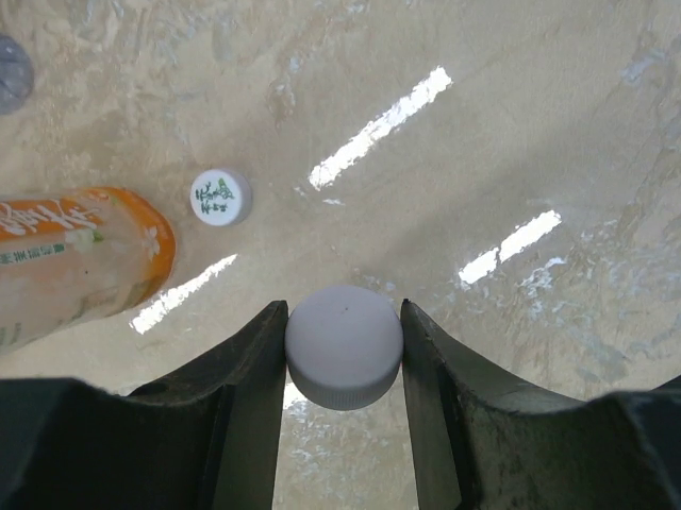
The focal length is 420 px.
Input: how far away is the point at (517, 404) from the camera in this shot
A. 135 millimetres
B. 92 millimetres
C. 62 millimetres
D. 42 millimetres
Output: C. 62 millimetres
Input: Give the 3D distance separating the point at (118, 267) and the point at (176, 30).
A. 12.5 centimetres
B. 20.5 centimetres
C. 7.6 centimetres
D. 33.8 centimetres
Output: A. 12.5 centimetres
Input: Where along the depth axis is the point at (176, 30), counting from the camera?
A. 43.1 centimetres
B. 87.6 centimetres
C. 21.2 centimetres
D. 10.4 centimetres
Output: C. 21.2 centimetres
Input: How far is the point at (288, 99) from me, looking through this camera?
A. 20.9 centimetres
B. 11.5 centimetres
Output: A. 20.9 centimetres
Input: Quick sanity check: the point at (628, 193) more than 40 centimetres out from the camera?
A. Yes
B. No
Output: B. No
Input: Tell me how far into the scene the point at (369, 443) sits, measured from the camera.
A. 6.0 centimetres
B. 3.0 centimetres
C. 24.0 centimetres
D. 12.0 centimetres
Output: C. 24.0 centimetres
